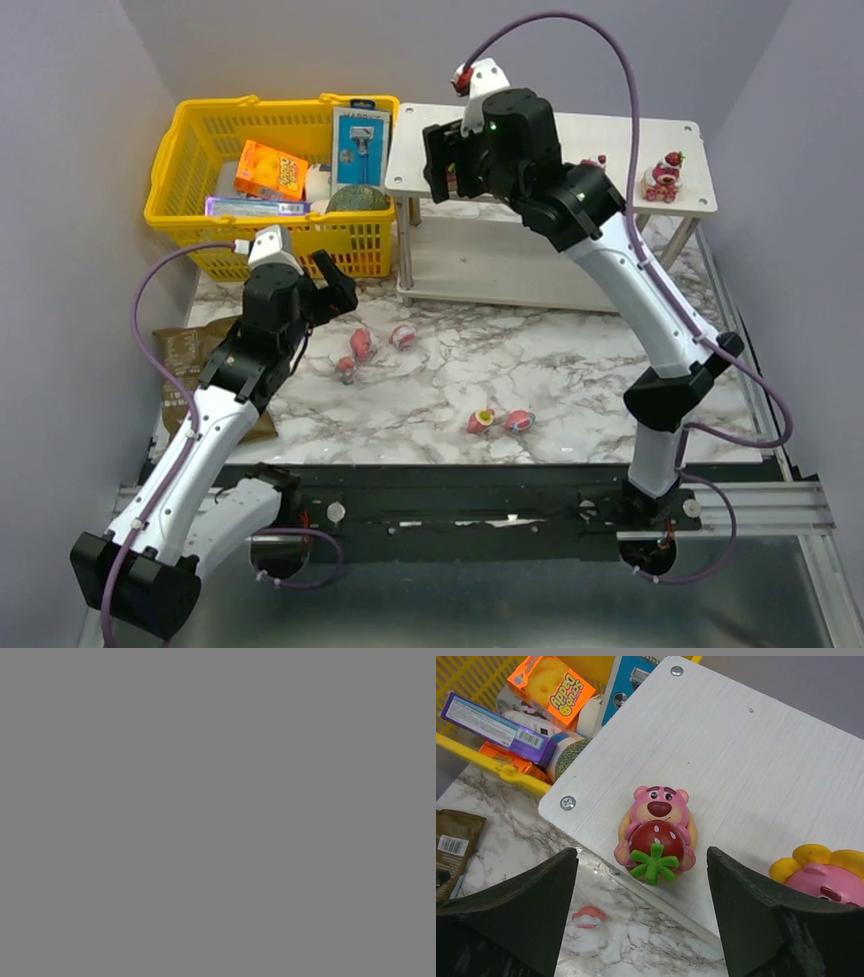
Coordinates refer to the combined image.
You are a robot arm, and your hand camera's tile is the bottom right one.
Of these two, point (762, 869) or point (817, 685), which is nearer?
point (762, 869)

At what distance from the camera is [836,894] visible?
124 mm

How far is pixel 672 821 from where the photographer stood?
15.7 centimetres

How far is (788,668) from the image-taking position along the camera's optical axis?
15.93 inches

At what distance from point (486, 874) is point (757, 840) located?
54.6 cm

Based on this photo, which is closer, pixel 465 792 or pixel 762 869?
pixel 762 869

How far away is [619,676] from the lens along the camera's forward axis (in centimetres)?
43.9

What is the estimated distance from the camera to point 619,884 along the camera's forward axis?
52.0cm

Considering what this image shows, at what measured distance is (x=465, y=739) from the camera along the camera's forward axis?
0.524m

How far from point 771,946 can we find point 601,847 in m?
0.138

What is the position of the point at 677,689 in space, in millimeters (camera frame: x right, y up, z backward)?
(23, 116, -237)

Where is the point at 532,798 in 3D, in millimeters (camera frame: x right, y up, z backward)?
(-268, 44, -587)

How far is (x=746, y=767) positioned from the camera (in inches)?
8.23

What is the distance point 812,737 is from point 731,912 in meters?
0.187

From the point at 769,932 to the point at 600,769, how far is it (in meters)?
0.173

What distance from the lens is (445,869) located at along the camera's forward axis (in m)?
0.519

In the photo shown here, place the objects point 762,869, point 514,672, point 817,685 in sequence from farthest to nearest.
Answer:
1. point 514,672
2. point 817,685
3. point 762,869
